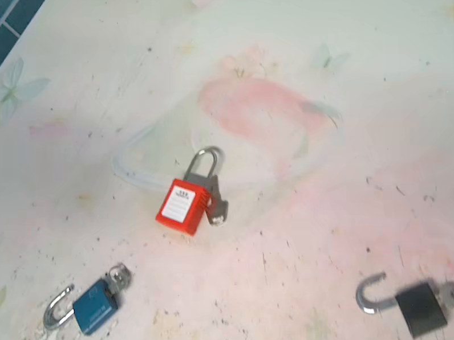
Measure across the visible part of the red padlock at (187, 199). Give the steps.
Real span ≈ 8.8 cm
Opposite edges: (169, 227), (220, 154)
Span in pixels = √((220 − 169)² + (227 − 154)²) = 89 px
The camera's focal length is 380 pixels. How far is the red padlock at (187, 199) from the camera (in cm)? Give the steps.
Depth = focal length × real span ÷ span in pixels = 380 × 8.8 ÷ 89 = 37.6 cm
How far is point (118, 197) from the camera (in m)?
0.439
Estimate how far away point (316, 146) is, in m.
0.399
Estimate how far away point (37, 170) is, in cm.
49.1
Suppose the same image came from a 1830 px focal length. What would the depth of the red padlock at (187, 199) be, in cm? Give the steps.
Depth = focal length × real span ÷ span in pixels = 1830 × 8.8 ÷ 89 = 180.9 cm
